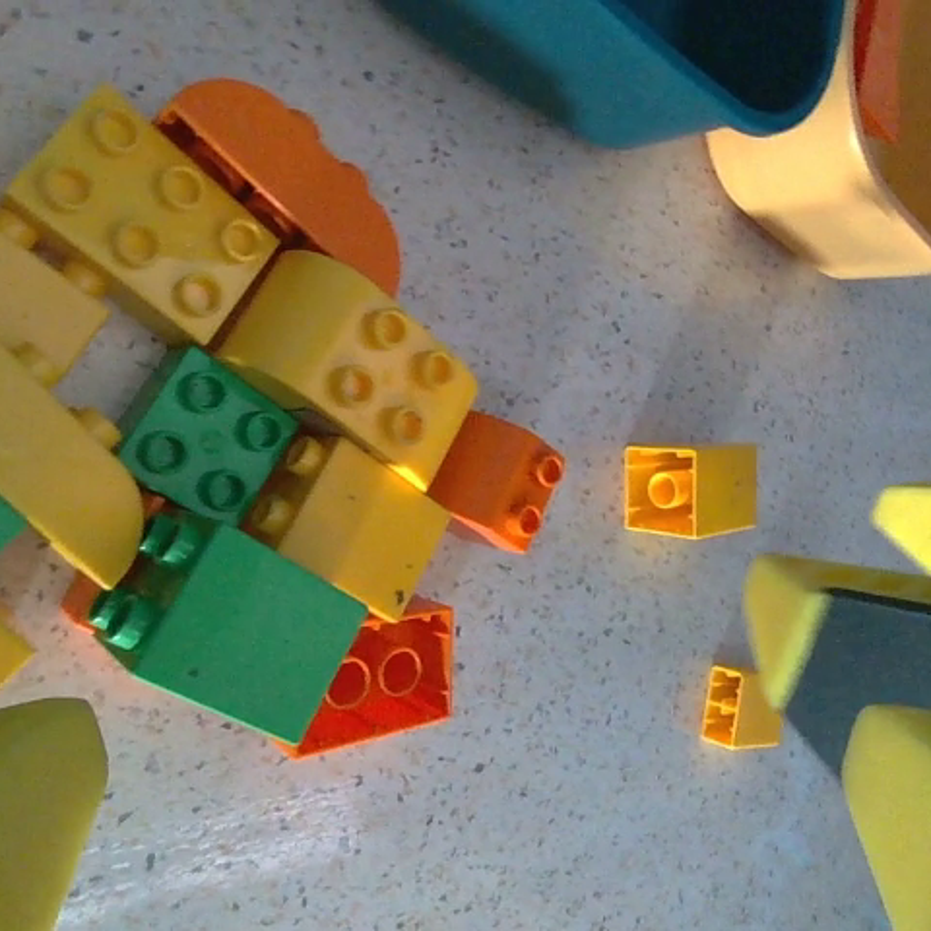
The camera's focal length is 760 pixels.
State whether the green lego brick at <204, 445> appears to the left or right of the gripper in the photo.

Left.

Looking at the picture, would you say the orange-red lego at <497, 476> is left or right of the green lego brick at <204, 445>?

Right.

